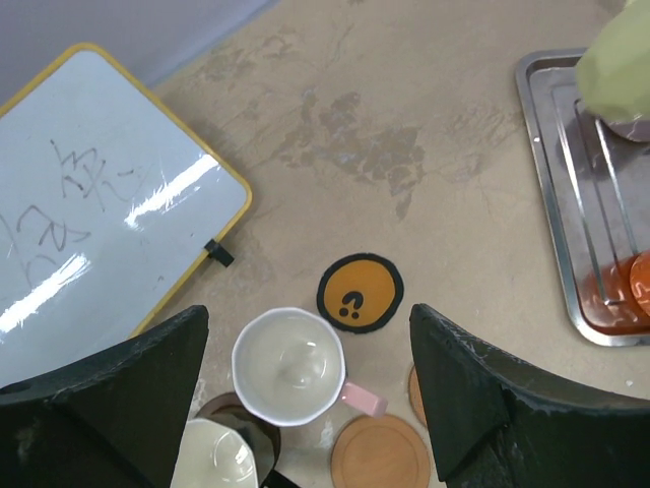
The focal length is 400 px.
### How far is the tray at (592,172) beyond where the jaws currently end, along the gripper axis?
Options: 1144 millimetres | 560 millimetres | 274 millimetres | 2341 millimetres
274 millimetres

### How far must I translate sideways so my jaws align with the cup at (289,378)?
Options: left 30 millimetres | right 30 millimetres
left 30 millimetres

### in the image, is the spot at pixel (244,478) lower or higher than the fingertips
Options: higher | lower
lower

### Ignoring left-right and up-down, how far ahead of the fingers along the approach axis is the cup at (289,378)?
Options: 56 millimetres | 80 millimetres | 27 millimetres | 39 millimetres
80 millimetres

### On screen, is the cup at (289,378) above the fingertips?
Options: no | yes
no

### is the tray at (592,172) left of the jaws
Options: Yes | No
No

